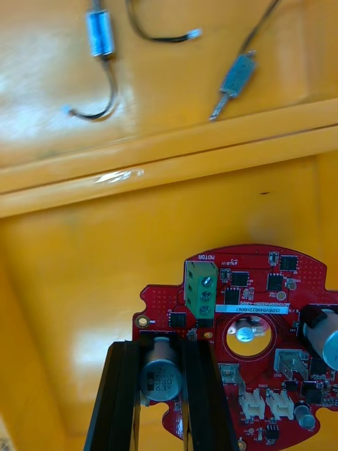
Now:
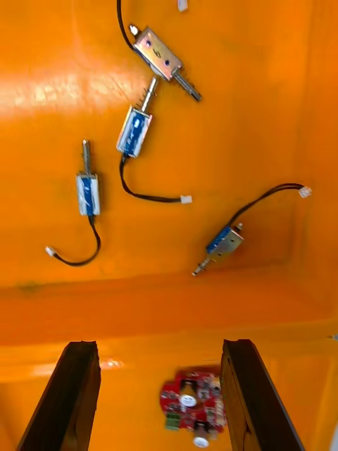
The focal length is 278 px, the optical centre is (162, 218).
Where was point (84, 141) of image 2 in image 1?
out of view
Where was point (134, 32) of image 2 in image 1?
out of view
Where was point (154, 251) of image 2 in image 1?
[169, 100]
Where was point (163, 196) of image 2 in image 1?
[171, 36]
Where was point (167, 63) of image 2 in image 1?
out of view
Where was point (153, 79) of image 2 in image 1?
out of view
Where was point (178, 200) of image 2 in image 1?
[186, 38]
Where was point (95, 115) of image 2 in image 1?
out of view
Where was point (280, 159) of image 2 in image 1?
out of view
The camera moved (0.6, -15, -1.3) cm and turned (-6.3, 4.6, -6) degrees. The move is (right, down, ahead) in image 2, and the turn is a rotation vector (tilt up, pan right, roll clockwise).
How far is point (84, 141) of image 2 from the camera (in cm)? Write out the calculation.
In image 1: out of view, so can't triangulate
Depth by eye ≈ 19.3 cm
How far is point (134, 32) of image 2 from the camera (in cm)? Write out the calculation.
In image 1: out of view, so can't triangulate
Depth by eye ≈ 16.6 cm
